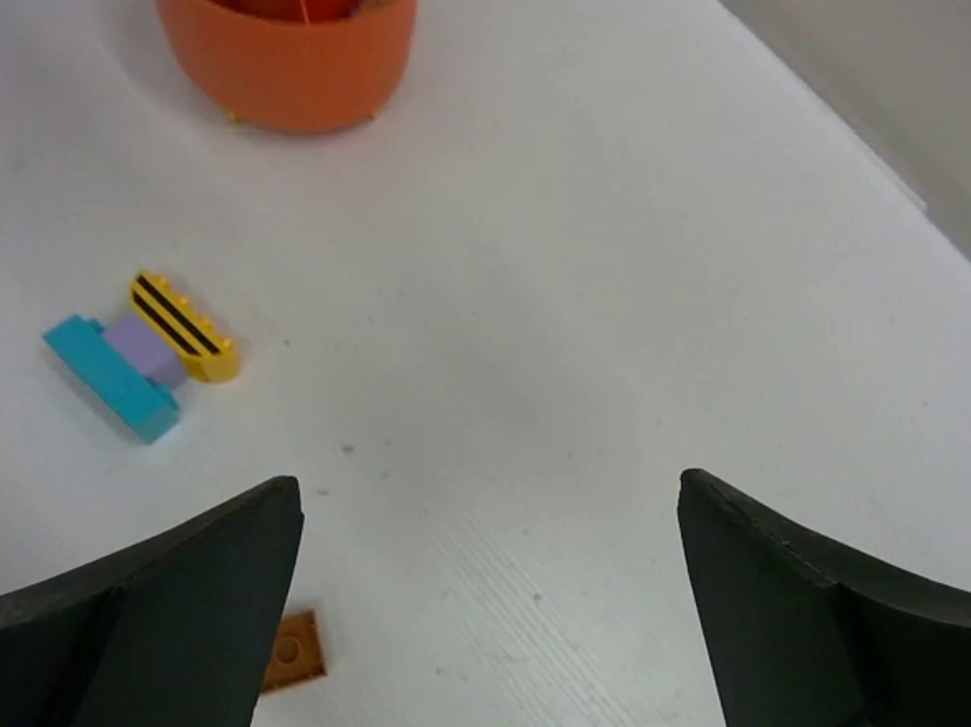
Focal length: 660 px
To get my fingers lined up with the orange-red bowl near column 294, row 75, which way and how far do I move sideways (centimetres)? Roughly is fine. 11 centimetres to the left
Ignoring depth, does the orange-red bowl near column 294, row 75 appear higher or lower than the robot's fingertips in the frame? higher
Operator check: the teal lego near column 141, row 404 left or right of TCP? left
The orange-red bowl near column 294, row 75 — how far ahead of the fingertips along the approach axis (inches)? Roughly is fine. 11 inches
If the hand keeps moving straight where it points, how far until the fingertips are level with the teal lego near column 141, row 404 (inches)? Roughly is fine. 5 inches
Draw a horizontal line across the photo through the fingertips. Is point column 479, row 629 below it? yes
